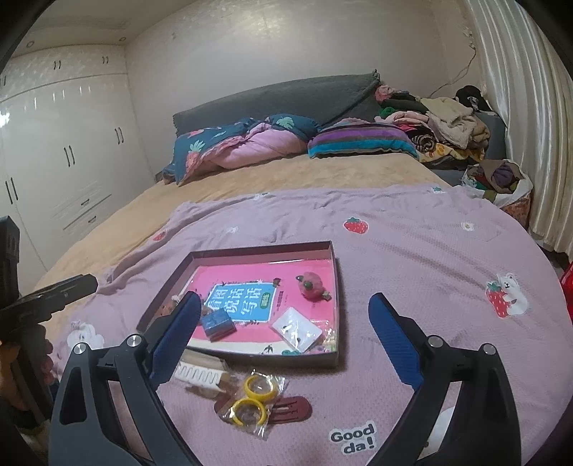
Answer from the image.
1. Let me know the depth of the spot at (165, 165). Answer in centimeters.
247 cm from the camera.
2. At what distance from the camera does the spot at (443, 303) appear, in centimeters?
About 26 cm.
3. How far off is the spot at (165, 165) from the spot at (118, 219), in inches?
That's roughly 69 in.
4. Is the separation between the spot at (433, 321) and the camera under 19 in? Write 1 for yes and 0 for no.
1
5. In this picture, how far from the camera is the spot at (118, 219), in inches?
Roughly 40 in from the viewpoint.
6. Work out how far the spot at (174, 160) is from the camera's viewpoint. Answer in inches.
53 in.
